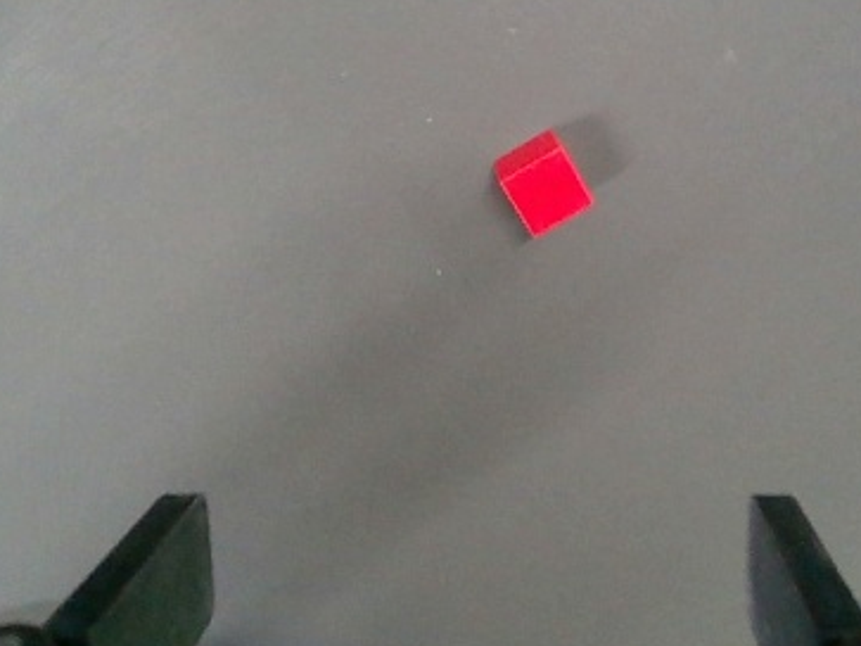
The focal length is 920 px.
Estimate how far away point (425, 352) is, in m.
0.513
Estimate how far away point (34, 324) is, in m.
0.481
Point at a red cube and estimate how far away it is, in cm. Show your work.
Position in the image: (539, 176)
Endpoints: (520, 145), (564, 219)
Span in the image = √((564 − 520)² + (219 − 145)²) = 86 px
Real span ≈ 4.4 cm
Distance from the camera = focal length × real span / span in the image = 920 × 4.4 / 86 = 47.1 cm
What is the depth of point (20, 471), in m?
0.506
